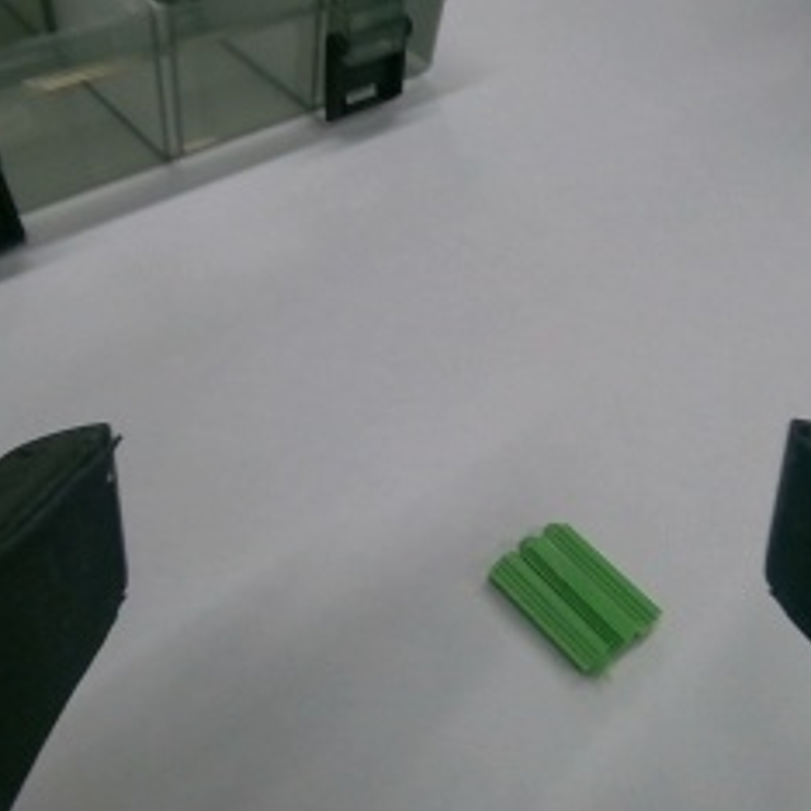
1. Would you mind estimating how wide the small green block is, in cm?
Approximately 2.5 cm.
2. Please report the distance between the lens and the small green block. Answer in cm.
Approximately 13.7 cm.
